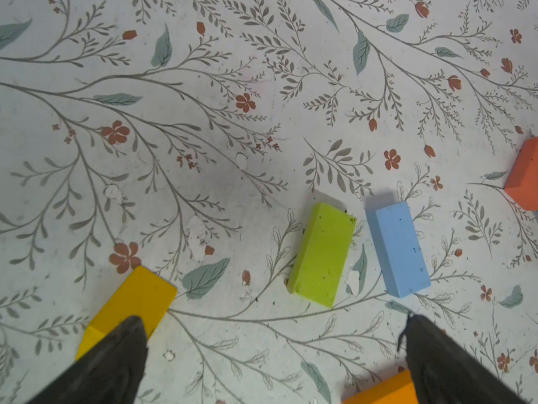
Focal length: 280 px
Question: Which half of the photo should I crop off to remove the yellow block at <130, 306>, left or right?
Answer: left

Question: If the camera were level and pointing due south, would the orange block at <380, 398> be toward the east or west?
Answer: west

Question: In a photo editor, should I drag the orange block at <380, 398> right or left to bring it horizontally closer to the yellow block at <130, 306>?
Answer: left

